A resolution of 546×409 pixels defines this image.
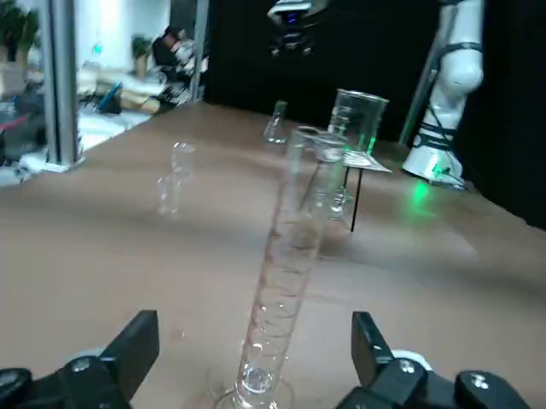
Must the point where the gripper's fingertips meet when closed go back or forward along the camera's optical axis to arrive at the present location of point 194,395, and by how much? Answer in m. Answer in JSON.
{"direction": "forward", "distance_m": 0.123}

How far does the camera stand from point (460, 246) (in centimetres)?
68.5

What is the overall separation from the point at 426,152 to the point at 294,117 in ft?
2.561

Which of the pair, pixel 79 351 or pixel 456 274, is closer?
pixel 79 351

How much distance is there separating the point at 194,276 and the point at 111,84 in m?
1.016

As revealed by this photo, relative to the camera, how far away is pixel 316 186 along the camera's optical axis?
6.95 inches

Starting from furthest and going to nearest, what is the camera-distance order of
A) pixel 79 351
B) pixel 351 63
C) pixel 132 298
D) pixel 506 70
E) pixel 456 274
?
pixel 351 63, pixel 506 70, pixel 456 274, pixel 132 298, pixel 79 351

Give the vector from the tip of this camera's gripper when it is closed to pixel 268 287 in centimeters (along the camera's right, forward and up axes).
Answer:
(0.4, 5.3, 0.1)

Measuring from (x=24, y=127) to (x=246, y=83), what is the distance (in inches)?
46.11

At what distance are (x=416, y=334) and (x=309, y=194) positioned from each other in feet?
1.061

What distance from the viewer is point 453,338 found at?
415 mm

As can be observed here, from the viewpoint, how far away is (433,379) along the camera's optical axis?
0.096 metres

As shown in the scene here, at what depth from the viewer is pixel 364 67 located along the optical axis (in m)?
1.613

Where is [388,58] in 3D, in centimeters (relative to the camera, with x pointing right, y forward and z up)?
(55.1, 158.9, 73.0)

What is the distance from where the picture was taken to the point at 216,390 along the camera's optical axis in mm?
287

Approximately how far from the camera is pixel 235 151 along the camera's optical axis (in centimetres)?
99.7

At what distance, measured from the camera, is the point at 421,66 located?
159.8 centimetres

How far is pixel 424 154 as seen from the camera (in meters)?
1.149

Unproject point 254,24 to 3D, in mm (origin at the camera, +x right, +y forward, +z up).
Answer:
(-93, 1549, 872)

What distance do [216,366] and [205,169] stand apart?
560 millimetres

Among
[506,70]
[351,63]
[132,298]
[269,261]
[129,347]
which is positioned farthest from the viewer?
[351,63]

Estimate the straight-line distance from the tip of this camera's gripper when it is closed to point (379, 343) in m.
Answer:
0.063

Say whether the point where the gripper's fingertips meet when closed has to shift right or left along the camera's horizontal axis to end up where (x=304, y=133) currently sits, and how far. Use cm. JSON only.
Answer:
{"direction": "right", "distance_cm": 2.4}

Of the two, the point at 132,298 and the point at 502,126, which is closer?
the point at 132,298

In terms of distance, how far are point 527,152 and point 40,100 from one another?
1307mm

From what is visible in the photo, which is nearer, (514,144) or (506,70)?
(514,144)

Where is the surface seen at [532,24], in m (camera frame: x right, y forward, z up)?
(0.821, 1.049, 0.589)
